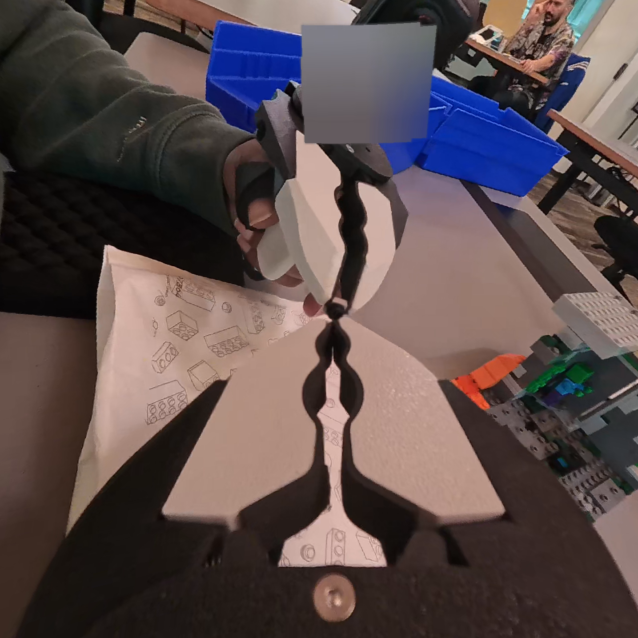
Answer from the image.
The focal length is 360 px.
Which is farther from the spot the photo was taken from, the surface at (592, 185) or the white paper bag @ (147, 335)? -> the surface at (592, 185)
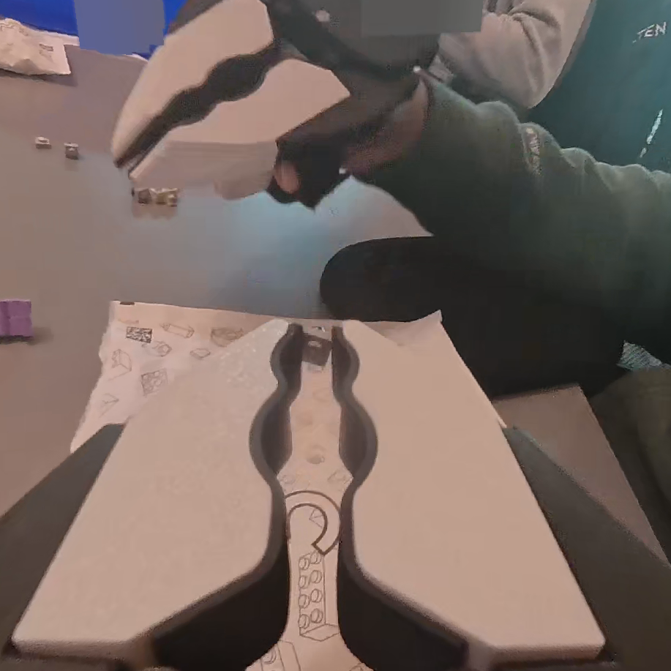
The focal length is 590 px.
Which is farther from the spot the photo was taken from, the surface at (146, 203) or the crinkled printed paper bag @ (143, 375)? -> the surface at (146, 203)
